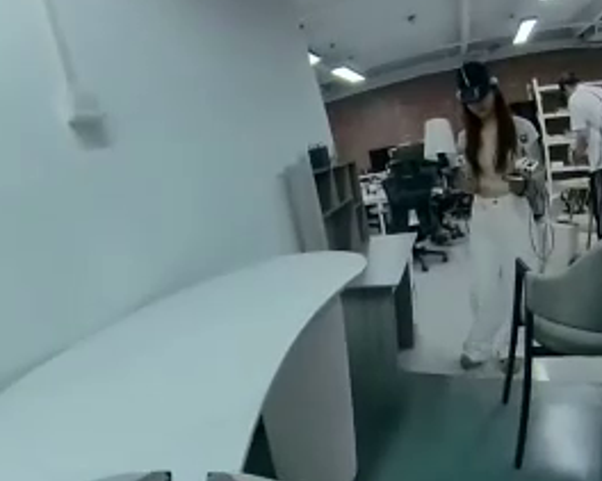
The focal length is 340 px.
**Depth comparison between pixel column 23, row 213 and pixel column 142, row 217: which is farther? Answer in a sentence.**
From the camera's viewpoint, the farther of pixel column 23, row 213 and pixel column 142, row 217 is pixel column 142, row 217.

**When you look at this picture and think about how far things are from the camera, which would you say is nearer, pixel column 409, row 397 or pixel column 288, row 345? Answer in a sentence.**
Between pixel column 409, row 397 and pixel column 288, row 345, the one more in the foreground is pixel column 288, row 345.

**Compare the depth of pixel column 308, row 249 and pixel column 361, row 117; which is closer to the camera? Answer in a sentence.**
The nearer to the camera, of pixel column 308, row 249 and pixel column 361, row 117, is pixel column 308, row 249.

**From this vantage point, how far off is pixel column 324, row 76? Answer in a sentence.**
Along the camera's viewing axis, pixel column 324, row 76 is 4.96 metres out.

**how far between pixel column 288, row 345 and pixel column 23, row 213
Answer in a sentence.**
The estimated distance from pixel column 23, row 213 to pixel column 288, row 345 is 0.66 metres.

